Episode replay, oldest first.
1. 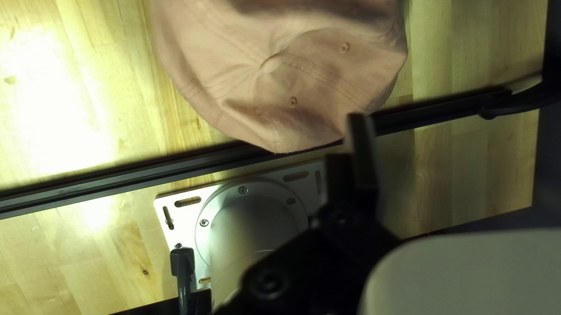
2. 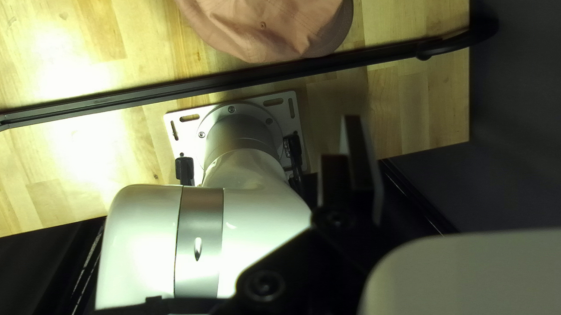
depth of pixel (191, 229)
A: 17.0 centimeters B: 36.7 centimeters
B
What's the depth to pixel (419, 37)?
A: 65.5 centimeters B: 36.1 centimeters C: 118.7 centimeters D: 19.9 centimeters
A
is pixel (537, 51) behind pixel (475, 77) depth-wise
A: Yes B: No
B
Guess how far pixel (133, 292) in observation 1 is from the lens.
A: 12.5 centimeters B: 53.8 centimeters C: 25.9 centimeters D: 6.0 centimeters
B
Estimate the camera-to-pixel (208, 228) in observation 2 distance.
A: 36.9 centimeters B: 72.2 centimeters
A
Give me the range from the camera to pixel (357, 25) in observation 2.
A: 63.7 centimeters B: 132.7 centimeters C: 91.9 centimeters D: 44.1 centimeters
A
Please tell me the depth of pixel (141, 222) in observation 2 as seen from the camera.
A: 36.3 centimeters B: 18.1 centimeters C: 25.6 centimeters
A
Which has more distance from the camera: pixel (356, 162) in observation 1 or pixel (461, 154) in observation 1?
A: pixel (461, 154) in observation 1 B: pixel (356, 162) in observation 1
A
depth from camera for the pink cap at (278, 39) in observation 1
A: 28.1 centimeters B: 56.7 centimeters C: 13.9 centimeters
A
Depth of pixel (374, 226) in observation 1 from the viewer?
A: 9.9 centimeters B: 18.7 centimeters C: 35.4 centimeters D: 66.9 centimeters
A
